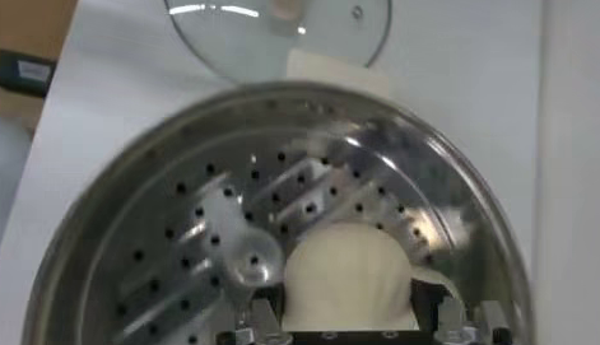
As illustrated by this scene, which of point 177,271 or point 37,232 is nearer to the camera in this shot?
point 177,271

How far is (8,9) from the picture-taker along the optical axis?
114.5 cm

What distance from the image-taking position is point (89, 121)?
0.456 metres

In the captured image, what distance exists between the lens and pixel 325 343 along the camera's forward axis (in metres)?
0.154

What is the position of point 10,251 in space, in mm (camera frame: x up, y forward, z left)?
(-76, 414, 275)

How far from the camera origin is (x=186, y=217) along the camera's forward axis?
0.303 m

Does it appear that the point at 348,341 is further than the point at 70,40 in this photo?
No

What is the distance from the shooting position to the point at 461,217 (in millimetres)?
303

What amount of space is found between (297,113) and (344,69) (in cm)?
4.7

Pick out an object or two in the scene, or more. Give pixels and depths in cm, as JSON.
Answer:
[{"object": "baozi", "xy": [344, 281], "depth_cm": 20.9}]

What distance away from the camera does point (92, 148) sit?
450mm

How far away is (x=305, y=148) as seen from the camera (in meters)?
0.331

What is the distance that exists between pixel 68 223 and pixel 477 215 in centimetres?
25.7

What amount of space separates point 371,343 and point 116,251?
0.653ft

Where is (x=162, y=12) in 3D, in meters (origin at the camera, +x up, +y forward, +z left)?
(0.182, 0.500, 0.156)

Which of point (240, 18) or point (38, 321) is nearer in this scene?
point (38, 321)

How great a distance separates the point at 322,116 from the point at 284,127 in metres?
0.034

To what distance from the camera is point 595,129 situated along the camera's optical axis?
19.31 inches
